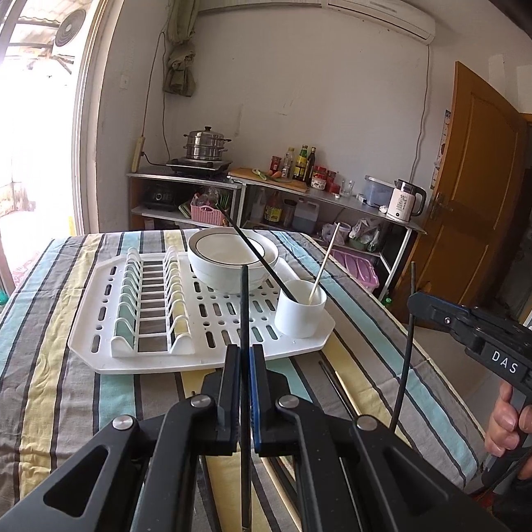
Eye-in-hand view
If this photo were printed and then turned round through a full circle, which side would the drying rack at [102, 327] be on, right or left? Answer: left
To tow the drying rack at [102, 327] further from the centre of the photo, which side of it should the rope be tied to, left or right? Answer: left
